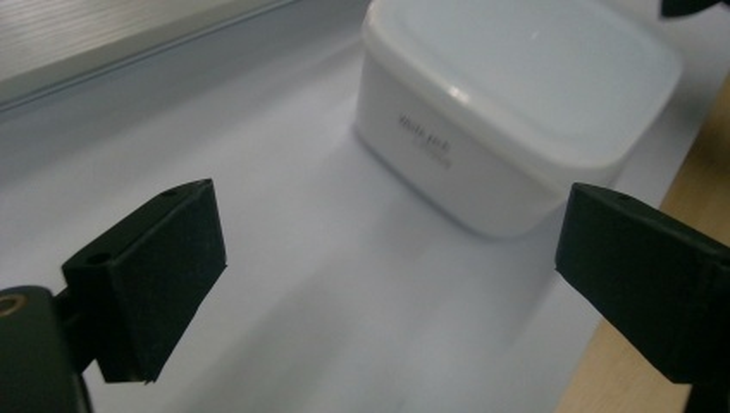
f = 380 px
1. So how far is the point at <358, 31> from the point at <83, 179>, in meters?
about 0.175 m
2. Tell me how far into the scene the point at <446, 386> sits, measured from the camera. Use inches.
about 5.5 in
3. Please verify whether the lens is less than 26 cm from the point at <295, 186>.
yes
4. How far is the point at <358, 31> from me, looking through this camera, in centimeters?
about 24.1 cm
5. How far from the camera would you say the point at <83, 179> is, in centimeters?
about 15.7 cm
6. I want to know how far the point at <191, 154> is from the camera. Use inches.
about 6.8 in
